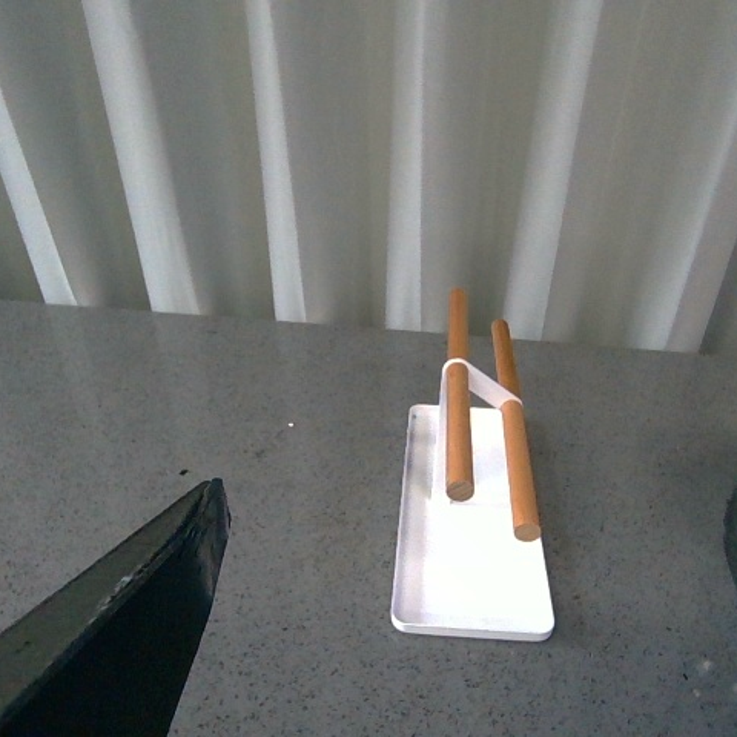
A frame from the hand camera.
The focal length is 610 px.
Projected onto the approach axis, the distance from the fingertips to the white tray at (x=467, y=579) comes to 0.217 m.
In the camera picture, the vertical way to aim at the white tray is down.
